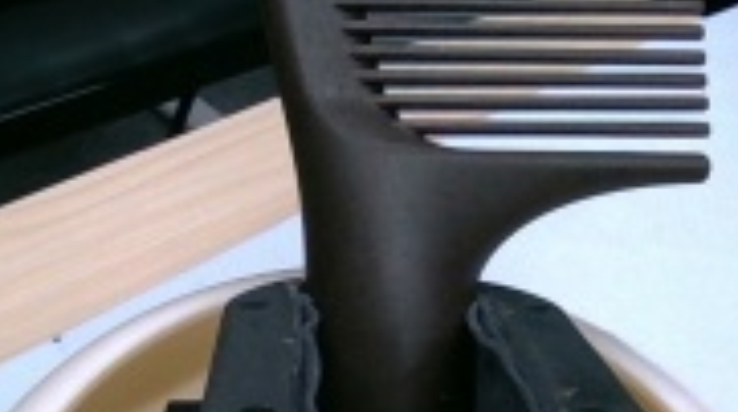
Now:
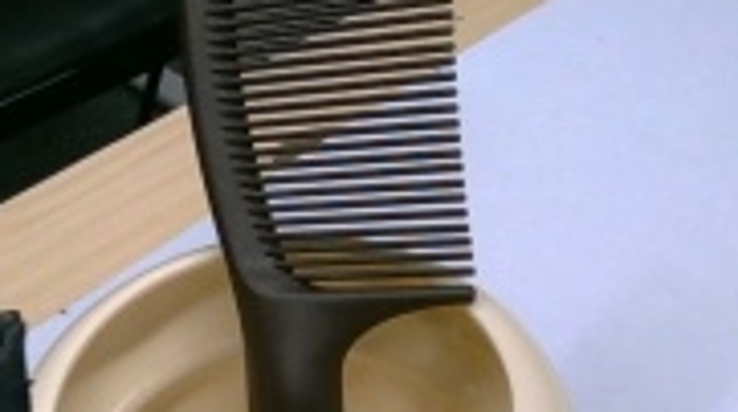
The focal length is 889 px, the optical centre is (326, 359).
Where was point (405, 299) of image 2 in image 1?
moved
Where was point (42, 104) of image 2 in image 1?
[66, 115]
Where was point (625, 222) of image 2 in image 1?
out of view
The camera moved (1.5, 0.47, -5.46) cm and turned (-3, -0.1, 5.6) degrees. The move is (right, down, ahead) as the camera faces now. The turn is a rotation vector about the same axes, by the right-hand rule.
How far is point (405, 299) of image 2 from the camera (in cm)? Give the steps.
Match in image 1: it moved, so can't triangulate
Depth by eye ≈ 16.3 cm
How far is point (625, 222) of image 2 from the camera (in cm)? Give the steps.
Match in image 1: out of view, so can't triangulate
Depth by eye ≈ 32.7 cm
